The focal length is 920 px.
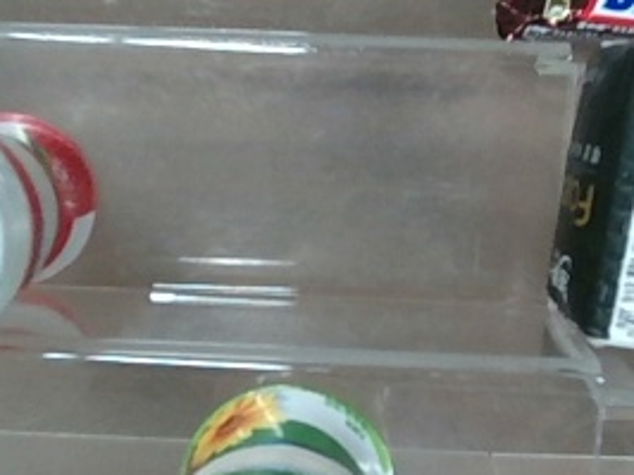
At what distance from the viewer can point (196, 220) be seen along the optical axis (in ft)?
1.198

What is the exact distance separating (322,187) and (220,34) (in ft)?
0.231

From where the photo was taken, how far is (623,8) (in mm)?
303

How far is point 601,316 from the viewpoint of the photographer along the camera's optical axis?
0.736 feet

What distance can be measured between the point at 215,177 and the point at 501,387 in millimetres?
171

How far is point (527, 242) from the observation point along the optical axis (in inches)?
14.23

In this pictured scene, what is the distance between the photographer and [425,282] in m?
0.365

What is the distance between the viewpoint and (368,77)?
1.168 feet

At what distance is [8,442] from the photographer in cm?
27.1

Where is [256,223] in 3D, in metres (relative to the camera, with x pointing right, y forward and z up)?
(-0.024, 0.364, 0.005)

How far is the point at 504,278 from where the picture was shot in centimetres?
36.3

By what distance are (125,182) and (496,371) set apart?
191mm

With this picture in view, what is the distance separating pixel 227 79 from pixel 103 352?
13.9cm

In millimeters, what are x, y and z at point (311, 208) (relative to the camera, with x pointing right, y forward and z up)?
(-2, 363, 11)

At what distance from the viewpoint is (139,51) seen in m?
0.358

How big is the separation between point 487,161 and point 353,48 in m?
0.067

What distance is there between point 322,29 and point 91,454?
0.180m

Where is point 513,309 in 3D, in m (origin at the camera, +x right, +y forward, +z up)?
(0.078, 0.364, -0.029)
